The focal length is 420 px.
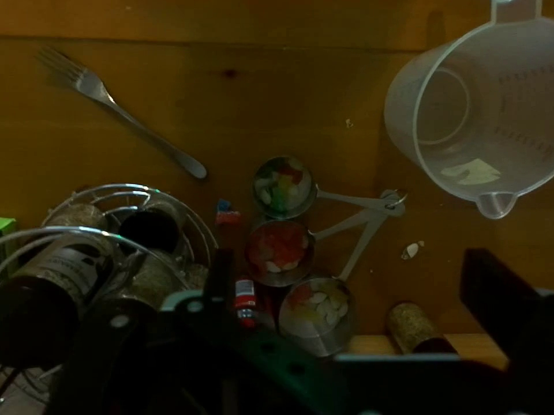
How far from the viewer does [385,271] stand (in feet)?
1.557

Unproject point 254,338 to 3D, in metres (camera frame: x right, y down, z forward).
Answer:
(-0.005, 0.029, 0.094)

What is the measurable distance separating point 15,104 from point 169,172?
156 millimetres

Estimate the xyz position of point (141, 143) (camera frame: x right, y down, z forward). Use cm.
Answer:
(-13.5, -6.3, 41.9)

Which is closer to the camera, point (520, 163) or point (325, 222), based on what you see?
point (520, 163)

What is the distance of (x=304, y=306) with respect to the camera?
46.4cm

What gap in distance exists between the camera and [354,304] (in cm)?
45.3

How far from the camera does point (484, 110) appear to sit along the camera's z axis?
0.415m

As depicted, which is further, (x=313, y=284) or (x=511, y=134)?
(x=313, y=284)

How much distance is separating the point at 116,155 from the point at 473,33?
328 millimetres

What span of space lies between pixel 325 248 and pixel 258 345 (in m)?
0.353

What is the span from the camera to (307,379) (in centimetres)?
8.1

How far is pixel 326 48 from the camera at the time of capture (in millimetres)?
409

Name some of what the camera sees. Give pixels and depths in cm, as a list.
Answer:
- fork (128,117): 40.8 cm

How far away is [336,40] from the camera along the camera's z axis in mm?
408

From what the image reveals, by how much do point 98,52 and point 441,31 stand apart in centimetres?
32.7

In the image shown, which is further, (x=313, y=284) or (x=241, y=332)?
(x=313, y=284)

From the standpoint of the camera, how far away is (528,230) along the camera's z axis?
0.472m
